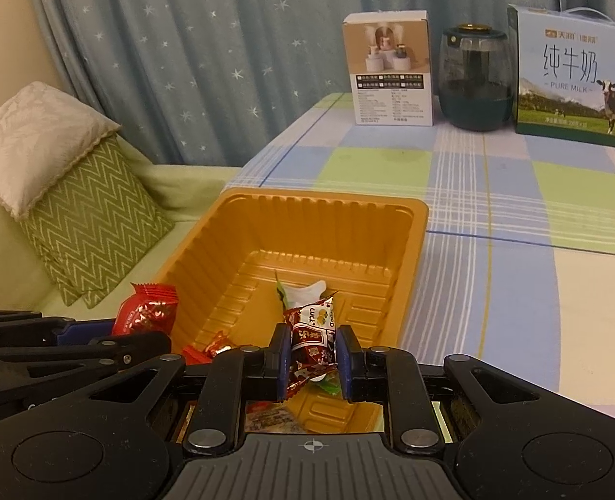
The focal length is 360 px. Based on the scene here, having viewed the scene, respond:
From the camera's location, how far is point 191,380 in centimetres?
8.6

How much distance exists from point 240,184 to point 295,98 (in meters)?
0.467

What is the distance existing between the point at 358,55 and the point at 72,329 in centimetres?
53.4

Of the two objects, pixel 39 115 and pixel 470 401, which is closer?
pixel 470 401

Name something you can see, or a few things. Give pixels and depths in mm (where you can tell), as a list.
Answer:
- small white box (391, 68): 509 mm
- dark glass jar (473, 78)
- smaller patterned red wrapper (311, 338): 140 mm
- milk carton (587, 78): 378 mm
- checked tablecloth (557, 299): 269 mm

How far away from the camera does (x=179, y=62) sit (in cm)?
92.3

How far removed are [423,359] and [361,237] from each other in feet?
0.422

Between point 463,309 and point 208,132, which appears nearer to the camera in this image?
point 463,309

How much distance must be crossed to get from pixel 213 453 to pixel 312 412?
215 mm

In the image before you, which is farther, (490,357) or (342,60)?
(342,60)

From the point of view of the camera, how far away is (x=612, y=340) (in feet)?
0.729

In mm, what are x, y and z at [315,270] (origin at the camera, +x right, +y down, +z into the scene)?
(8, 20, 361)

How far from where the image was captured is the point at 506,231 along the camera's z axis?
34.4 centimetres

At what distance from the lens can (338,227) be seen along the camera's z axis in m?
0.345

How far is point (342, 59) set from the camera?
746 millimetres

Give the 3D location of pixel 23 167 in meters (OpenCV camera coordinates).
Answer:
(-0.734, -0.211, 0.709)

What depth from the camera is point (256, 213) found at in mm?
375

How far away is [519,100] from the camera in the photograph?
456 mm
